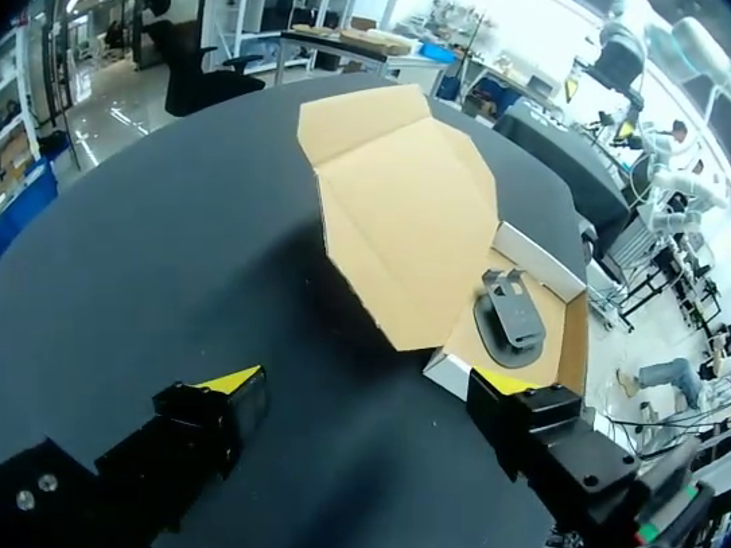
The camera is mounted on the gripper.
Please identify which of the point at (566, 395) and the point at (251, 494) is nearest the camera.
Answer: the point at (566, 395)
Has the point at (525, 216) got more than 200 mm of space between it and the camera? True or false?
Answer: true
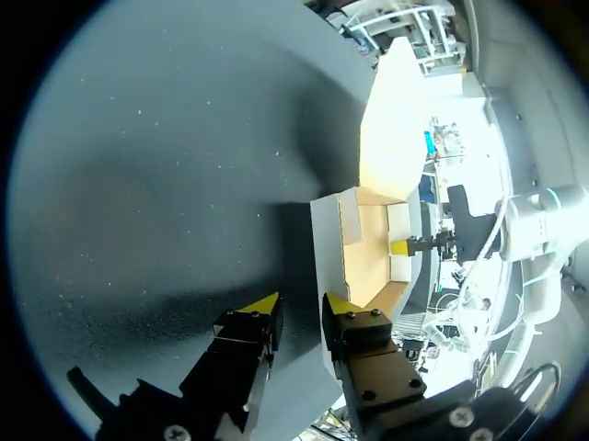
Please identify which of the point at (404, 241) and the point at (315, 178) is nearest the camera.
Answer: the point at (315, 178)
Has the point at (292, 202) got more than 70 mm of space between it and the camera? True or false?
Answer: true
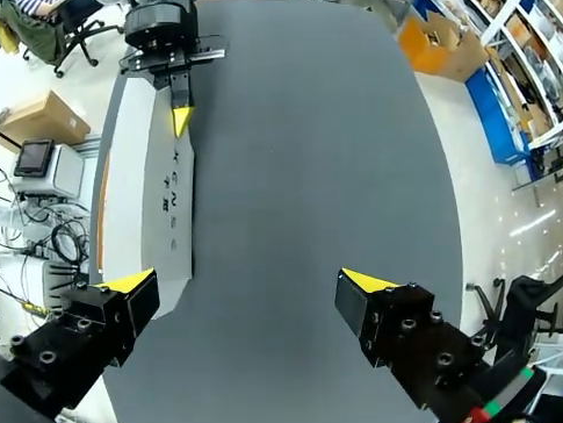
Please identify which of the point at (132, 143) and the point at (454, 116) is nearest the camera.
Answer: the point at (132, 143)
Has the point at (305, 271) got more than 870 mm of space between it and the camera? True or false?
Answer: false
